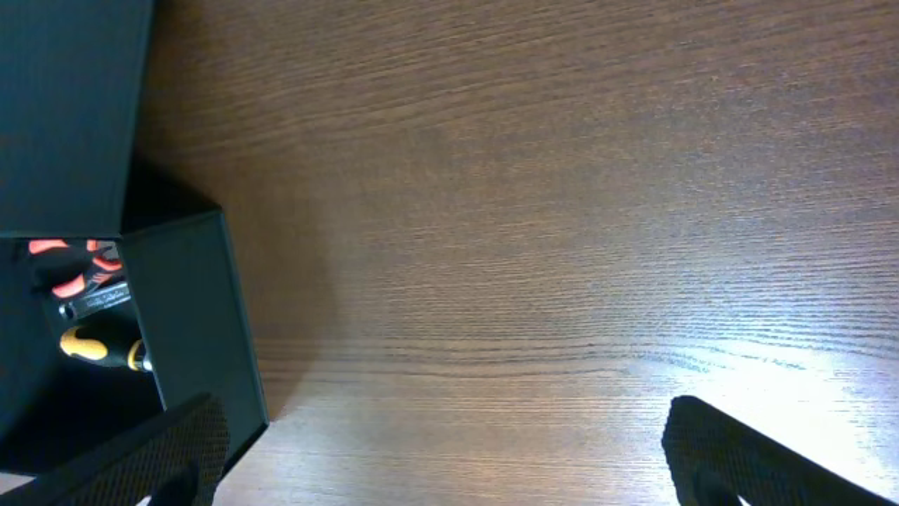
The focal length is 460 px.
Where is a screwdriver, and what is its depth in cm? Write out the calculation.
Location: (101, 346)
Edge pixels: (103, 366), (111, 332)
Size in the image = √((111 - 103)² + (366 - 332)²) = 35 px
Real size ≈ 2.6 cm
Distance from the camera = focal length · real size / size in the image = 460 · 2.6 / 35 = 34.2 cm
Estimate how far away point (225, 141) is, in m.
0.299
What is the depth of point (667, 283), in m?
0.263
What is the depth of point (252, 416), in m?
0.348
